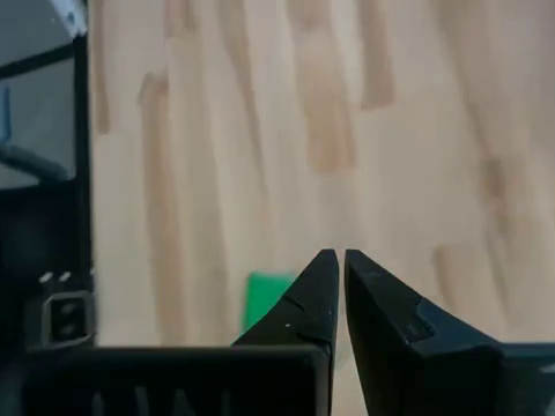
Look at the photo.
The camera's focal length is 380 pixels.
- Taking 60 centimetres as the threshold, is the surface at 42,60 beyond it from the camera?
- Nope.
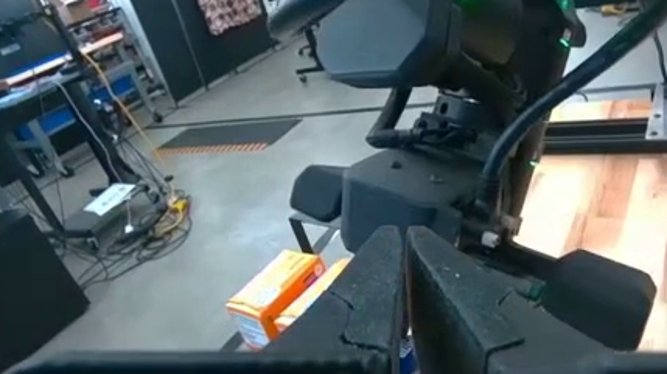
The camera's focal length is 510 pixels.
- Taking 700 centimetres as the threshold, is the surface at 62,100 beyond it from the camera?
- Nope.
